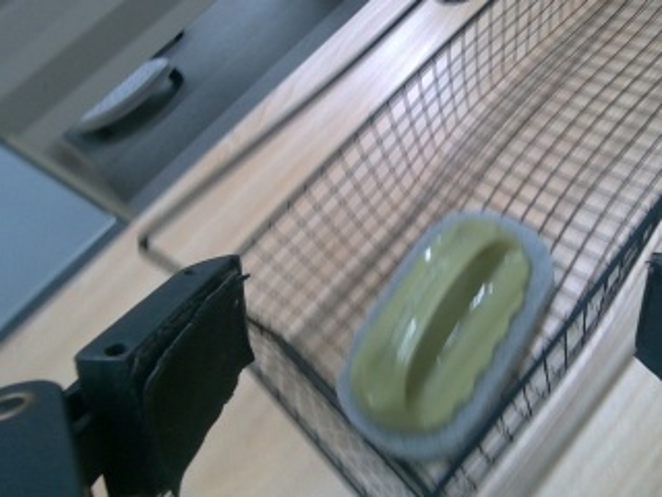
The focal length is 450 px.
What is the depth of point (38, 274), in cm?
118.4
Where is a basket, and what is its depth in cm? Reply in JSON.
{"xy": [555, 123], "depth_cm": 29.5}
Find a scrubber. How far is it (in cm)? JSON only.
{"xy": [443, 336], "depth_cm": 20.6}
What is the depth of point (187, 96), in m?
1.591
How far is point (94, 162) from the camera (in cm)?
157.6
